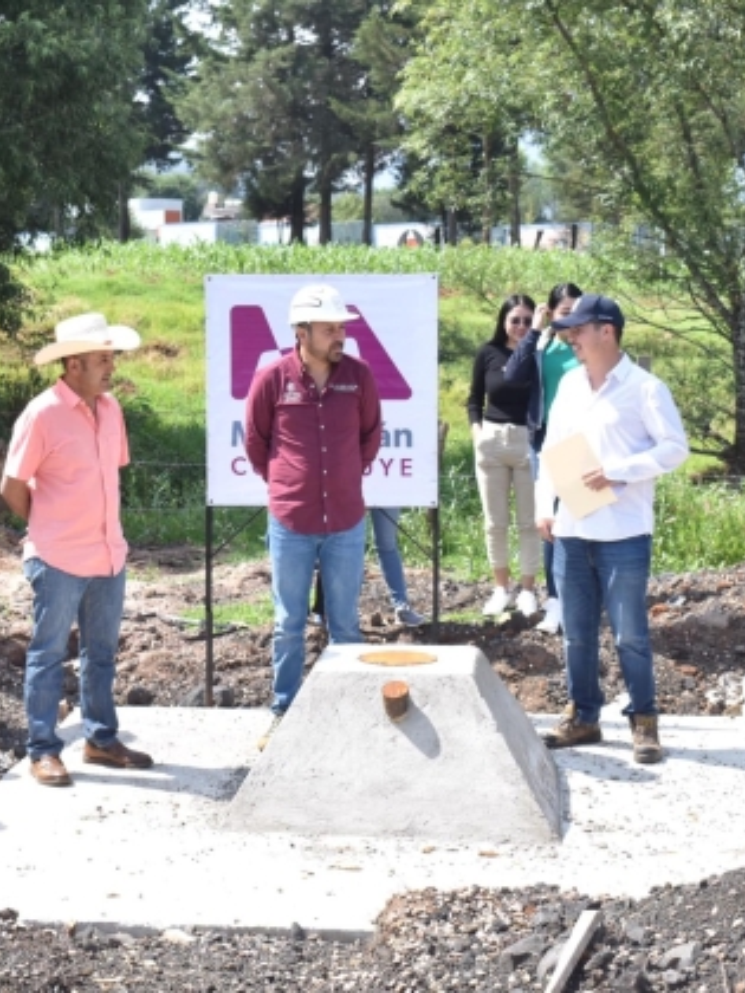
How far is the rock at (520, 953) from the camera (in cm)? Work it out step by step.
Edge pixels: (500, 962), (546, 938)
Actual span ≈ 15.2 cm
Span in pixels = √((546 − 500)² + (962 − 938)²) = 52 px
Focal length ≈ 1690 px
Depth = focal length × actual span ÷ span in pixels = 1690 × 15.2 ÷ 52 = 494.0 cm
